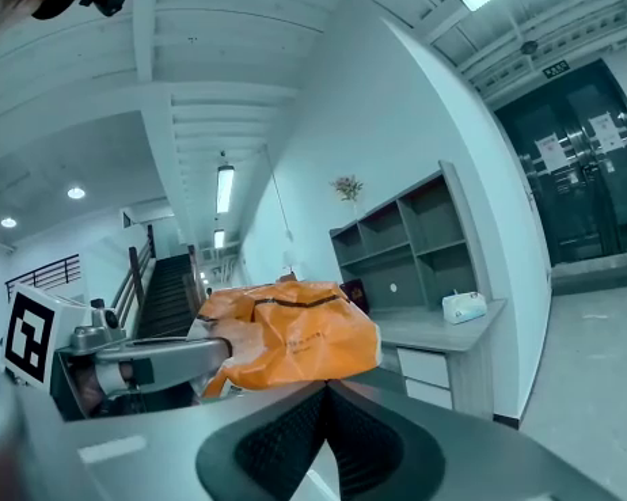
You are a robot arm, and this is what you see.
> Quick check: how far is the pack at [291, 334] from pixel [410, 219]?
About 90.2 centimetres.
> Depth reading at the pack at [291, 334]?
About 14.4 centimetres.
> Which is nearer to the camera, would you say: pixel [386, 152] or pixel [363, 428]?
Pixel [363, 428].
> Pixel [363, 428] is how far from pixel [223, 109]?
About 241.8 centimetres.
